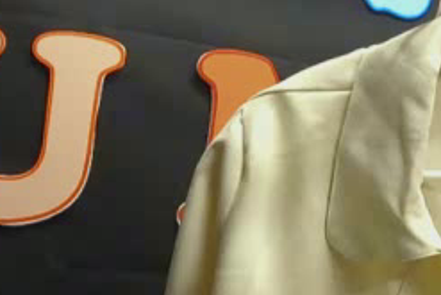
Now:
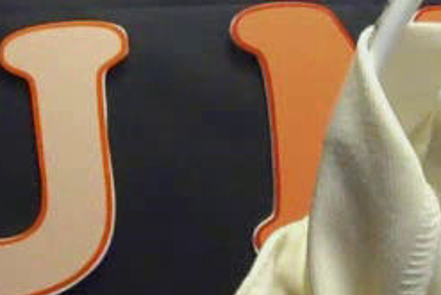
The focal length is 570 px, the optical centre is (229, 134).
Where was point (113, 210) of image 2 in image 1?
[87, 172]
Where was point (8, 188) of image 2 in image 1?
[17, 141]
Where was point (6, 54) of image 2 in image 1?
[38, 46]
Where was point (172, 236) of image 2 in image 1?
[119, 197]
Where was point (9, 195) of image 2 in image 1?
[17, 147]
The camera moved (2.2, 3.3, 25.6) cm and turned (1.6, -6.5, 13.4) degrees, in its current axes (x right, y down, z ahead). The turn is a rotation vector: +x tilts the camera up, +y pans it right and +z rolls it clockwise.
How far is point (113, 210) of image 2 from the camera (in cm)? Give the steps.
In image 1: (87, 172)
Lens distortion: too large to triangulate
Depth ≈ 55.8 cm
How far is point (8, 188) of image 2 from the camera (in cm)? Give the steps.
In image 1: (17, 141)
Lens distortion: too large to triangulate
Depth ≈ 54.2 cm
